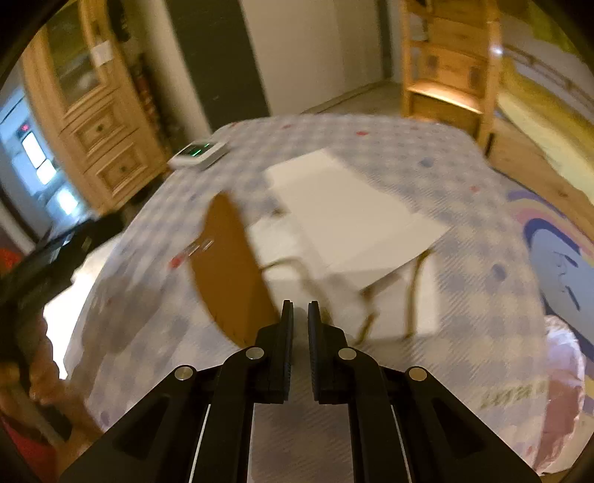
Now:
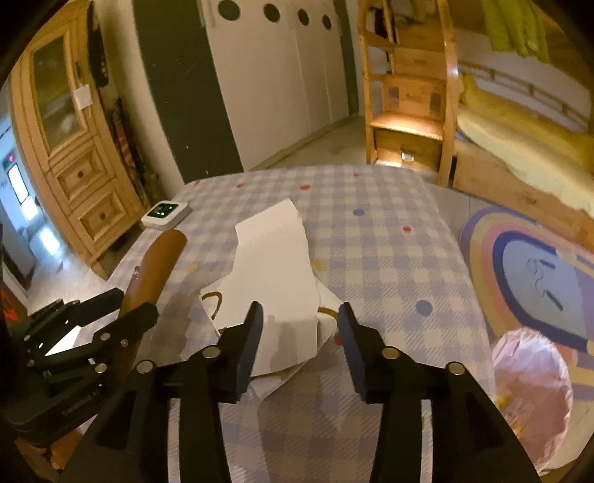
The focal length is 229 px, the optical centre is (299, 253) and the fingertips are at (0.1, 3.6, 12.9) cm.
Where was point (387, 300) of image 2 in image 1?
[465, 256]
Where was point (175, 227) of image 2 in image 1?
[211, 165]
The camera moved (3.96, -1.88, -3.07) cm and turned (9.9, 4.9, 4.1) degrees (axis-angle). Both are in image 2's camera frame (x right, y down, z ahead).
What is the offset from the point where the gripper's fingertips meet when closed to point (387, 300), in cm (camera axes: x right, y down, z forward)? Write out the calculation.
Match in image 1: (465, 256)
Lens distortion: too large to triangulate
Depth by eye ~ 17.3 cm
Right of the camera ~ 7.1 cm
Down from the camera ~ 3.8 cm
From the fingertips = (right, down, depth) - fingertips = (7.1, 3.8, 17.3) - (0.1, 3.6, 12.9) = (7.0, 0.2, 4.4) cm
Between the fingers? no
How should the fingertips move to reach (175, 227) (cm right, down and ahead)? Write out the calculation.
Match in image 1: (211, 165)
Lens distortion: too large to triangulate
Depth by eye ~ 30.6 cm
Right of the camera ~ -18.7 cm
Down from the camera ~ -3.9 cm
From the fingertips = (right, down, depth) - fingertips = (-18.7, -3.9, 30.6) - (0.1, 3.6, 12.9) = (-18.8, -7.5, 17.7) cm
Between the fingers? no
